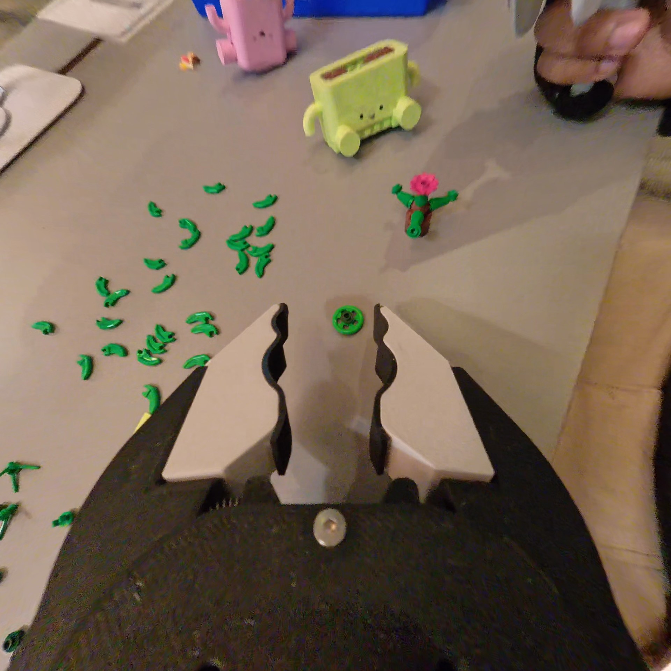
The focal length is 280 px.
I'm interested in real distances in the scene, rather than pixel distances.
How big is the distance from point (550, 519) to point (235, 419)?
2.86 inches

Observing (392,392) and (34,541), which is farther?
(34,541)

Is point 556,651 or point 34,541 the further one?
point 34,541

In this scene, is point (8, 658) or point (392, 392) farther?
point (8, 658)

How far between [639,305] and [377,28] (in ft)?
1.084

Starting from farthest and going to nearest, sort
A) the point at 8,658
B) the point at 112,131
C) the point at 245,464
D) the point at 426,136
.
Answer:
the point at 112,131, the point at 426,136, the point at 8,658, the point at 245,464

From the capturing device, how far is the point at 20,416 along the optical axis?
18.6cm

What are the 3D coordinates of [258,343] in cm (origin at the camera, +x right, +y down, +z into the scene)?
(-2.9, 0.3, 10.4)

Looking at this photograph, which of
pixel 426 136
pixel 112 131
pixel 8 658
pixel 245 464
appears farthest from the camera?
pixel 112 131

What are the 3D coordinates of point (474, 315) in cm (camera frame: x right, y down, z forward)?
(8.1, -1.2, 16.3)

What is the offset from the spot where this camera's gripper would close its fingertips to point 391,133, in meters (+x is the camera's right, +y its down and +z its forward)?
(0.044, -0.145, 0.070)

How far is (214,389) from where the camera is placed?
0.275 feet

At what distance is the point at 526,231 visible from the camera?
176 millimetres

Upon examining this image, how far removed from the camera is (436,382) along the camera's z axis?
0.087 metres

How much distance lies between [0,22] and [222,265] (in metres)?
3.916

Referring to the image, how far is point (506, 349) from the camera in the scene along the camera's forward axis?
154 mm

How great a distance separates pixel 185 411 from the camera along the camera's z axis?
3.03 inches

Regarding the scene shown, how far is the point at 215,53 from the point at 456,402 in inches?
16.58

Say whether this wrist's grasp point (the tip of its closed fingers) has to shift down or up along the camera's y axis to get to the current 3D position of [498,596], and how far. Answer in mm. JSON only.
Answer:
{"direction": "down", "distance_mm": 54}

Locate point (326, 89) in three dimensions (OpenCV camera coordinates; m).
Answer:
(-0.006, -0.161, 0.184)

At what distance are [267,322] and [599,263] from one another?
0.617ft

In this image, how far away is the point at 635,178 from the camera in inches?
6.94

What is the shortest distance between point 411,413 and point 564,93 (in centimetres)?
24.8

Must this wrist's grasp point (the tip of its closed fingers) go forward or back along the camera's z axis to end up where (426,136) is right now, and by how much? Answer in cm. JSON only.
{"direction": "forward", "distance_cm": 6.3}

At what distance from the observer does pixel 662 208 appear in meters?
0.186

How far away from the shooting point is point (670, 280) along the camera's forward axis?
0.554ft

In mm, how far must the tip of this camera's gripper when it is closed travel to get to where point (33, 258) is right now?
271
